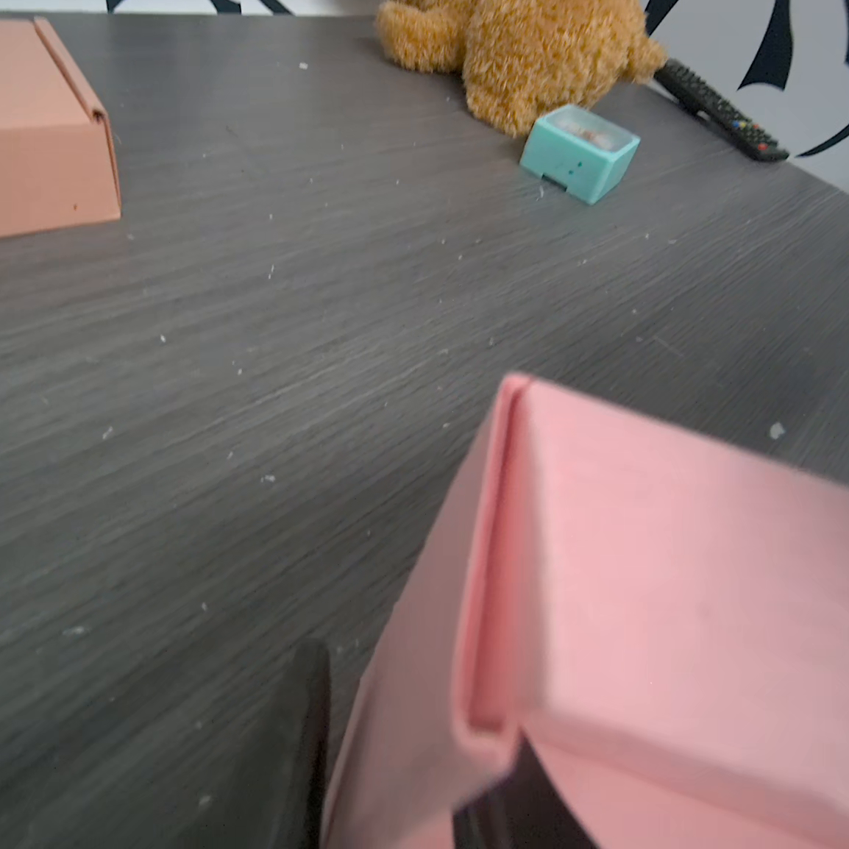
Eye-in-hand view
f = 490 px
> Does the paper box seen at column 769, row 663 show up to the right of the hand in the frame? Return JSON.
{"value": true}
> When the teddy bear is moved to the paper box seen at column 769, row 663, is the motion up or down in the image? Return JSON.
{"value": "down"}
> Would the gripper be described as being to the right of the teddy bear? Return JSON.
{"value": false}
